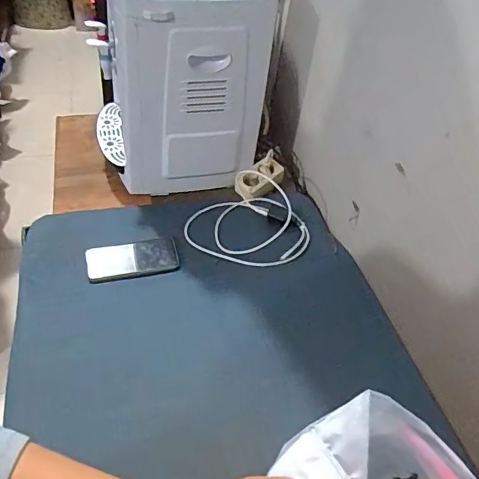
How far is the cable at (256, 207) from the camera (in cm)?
93.6
